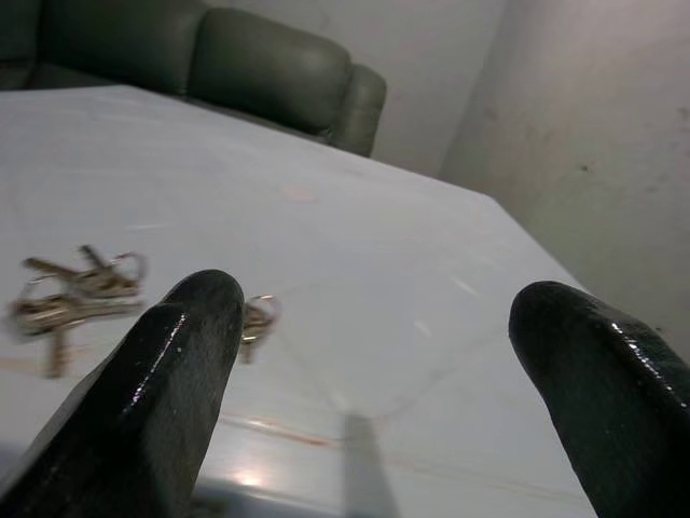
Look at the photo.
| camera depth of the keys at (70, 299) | 22.6 cm |
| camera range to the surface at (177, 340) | 6.8 cm |
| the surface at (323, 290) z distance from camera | 32.3 cm |
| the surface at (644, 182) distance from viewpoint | 82.5 cm |
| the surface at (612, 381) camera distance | 6.9 cm |
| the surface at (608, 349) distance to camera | 7.0 cm |
